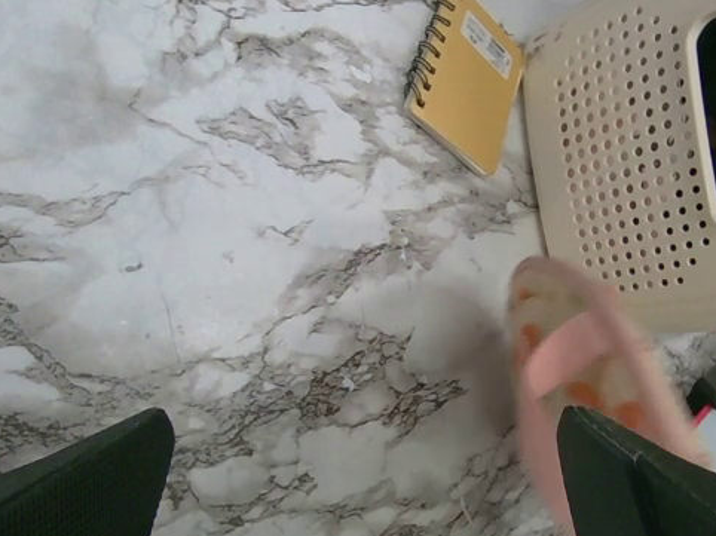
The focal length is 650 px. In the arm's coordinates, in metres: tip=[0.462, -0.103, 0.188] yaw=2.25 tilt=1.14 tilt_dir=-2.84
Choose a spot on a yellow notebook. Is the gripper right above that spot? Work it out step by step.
Yellow notebook: pixel (470, 77)
Where the gripper would land: (128, 424)
Offset right in the picture ≈ 0.198 m
Offset up in the picture ≈ 0.224 m
Picture right, in the arm's axes = (cos(yaw), sin(yaw)) = (cos(2.25), sin(2.25)) = (-0.628, 0.778)
Picture up, in the arm's axes = (-sin(yaw), cos(yaw)) = (-0.778, -0.628)
Move = offset right · picture right + offset up · picture up = 0.198 · (-0.628, 0.778) + 0.224 · (-0.778, -0.628) = (-0.299, 0.013) m
Target = tip + move = (0.462, -0.103) + (-0.299, 0.013) = (0.163, -0.090) m
Length of the move = √((-0.299)² + 0.013²) = 0.299 m
Lined up (within 0.02 m)? 0.299 ≥ 0.02, so no
